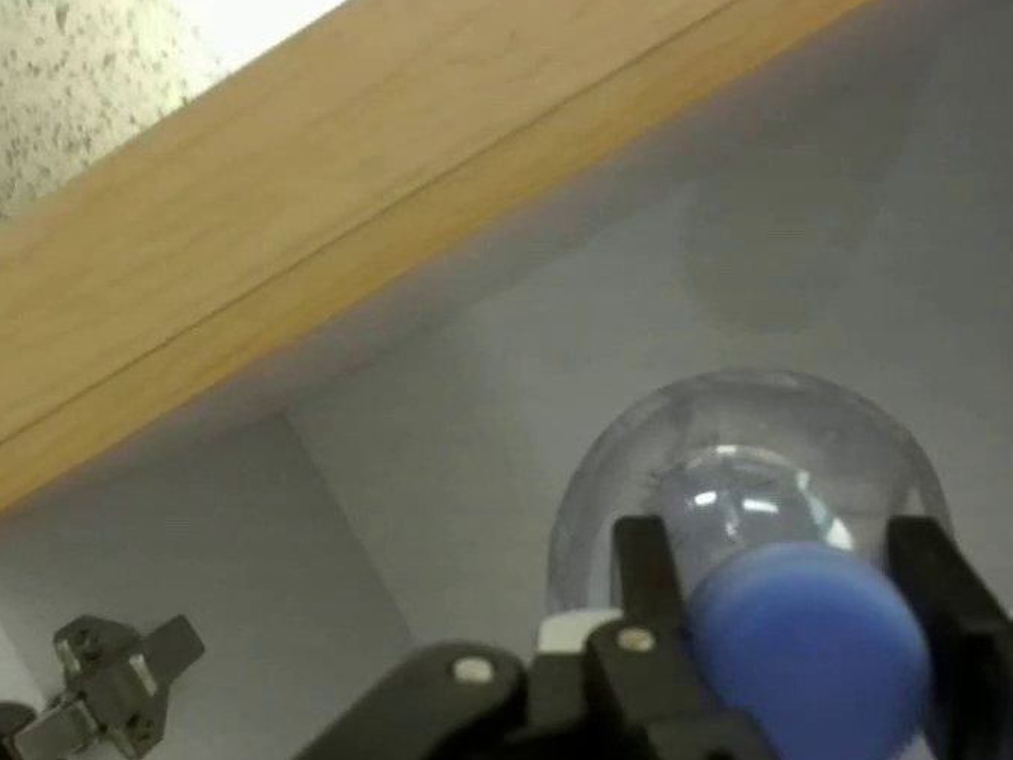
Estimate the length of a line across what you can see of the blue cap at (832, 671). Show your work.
Physical span ≈ 3.2 cm
Edge pixels: (733, 560), (903, 750)
Apparent span = √((903 − 733)² + (750 − 560)²) = 255 px
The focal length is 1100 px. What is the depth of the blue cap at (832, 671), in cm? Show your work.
Depth = focal length × physical span / apparent span = 1100 × 3.2 / 255 = 13.8 cm
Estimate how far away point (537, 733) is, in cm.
11.7
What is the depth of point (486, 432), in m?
0.58
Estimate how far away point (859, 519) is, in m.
0.17
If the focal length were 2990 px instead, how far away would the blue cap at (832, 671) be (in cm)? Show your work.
Depth = focal length × physical span / apparent span = 2990 × 3.2 / 255 = 37.5 cm
